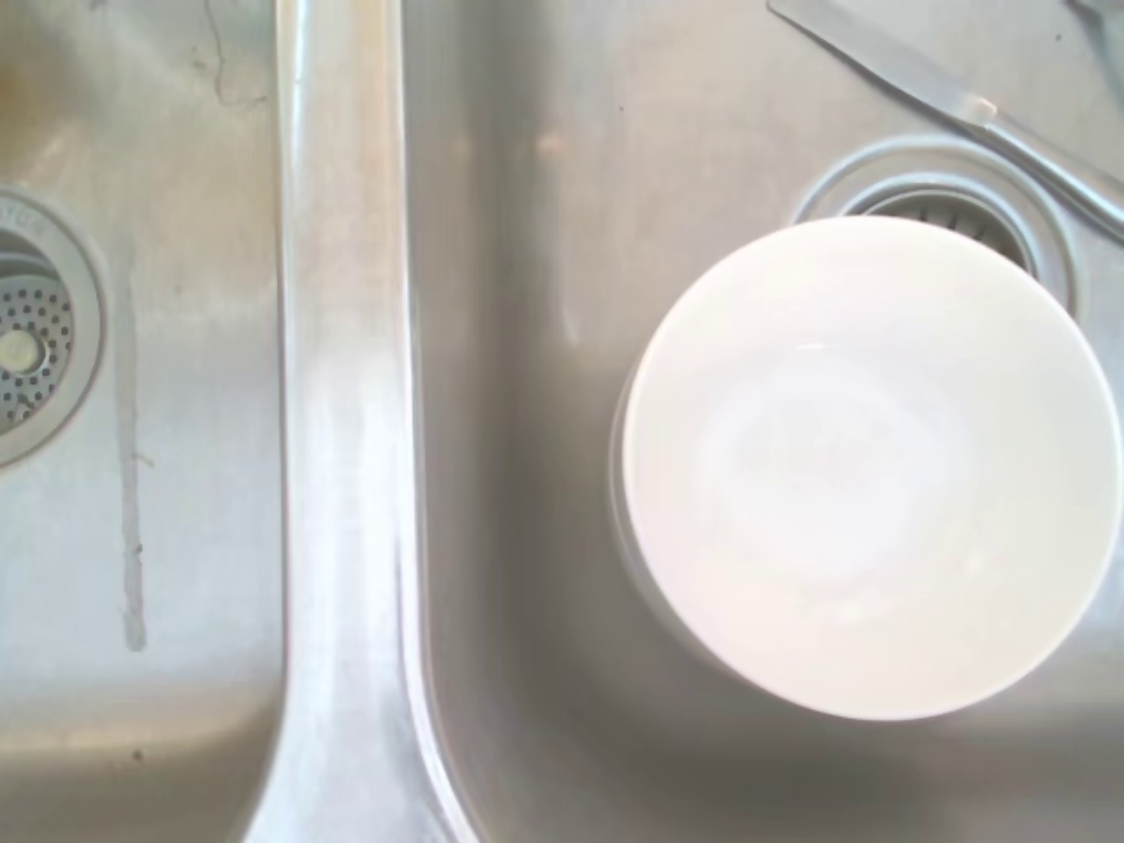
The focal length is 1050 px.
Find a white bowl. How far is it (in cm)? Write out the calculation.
Position in the image: (871, 464)
Endpoints: (659, 325), (1086, 609)
Size in the image = √((1086 - 659)² + (609 - 325)²) = 513 px
Actual size ≈ 15.7 cm
Distance from the camera = focal length × actual size / size in the image = 1050 × 15.7 / 513 = 32.1 cm
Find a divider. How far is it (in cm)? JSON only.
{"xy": [343, 424], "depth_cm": 22.7}
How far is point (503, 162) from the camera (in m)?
0.41
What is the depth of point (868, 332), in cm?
34.7
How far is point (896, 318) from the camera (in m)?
0.34
